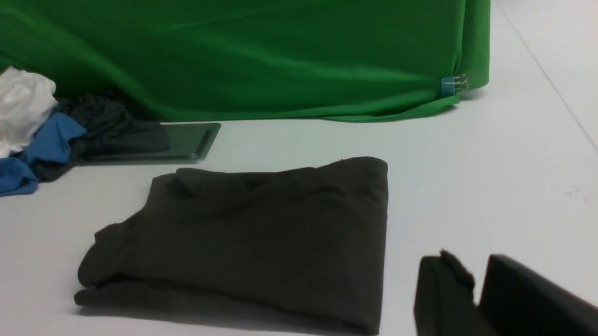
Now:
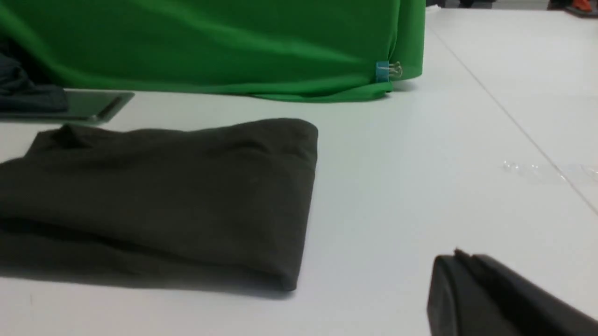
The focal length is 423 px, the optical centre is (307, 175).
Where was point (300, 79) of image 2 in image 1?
[367, 99]
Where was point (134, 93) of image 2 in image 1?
[220, 124]
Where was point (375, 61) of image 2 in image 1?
[441, 78]
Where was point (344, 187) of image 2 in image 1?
[415, 224]
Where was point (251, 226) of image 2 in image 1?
[337, 278]
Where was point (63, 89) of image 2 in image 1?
[161, 125]
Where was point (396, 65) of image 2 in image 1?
[462, 78]
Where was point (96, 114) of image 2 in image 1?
[194, 151]
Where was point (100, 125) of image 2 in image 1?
[198, 163]
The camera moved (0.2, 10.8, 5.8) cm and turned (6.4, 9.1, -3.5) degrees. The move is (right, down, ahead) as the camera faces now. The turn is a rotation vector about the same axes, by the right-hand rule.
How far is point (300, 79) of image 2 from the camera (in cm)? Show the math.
In image 1: (367, 99)
Lens distortion: small
Corrected for the turn = (367, 99) rotated by (-6.4, -9.1, 3.5) degrees = (302, 149)
Disparity in y = 149 - 79 = 70 px
Pixels from centre = 149 - 175 = -26 px
Depth = (focal length * move down - pixels from centre * move ahead) / disparity = (423 * 10.8 - (-26) * 5.8) / 70 = (4568.4 - (-150.8)) / 70 = 4719.2 / 70 = 67.4 cm
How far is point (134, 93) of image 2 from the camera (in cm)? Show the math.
In image 1: (220, 124)
Lens distortion: small
Corrected for the turn = (220, 124) rotated by (-6.4, -9.1, 3.5) degrees = (150, 163)
Disparity in y = 163 - 93 = 70 px
Pixels from centre = 163 - 175 = -12 px
Depth = (focal length * move down - pixels from centre * move ahead) / disparity = (423 * 10.8 - (-12) * 5.8) / 70 = (4568.4 - (-69.6)) / 70 = 4638 / 70 = 66.3 cm
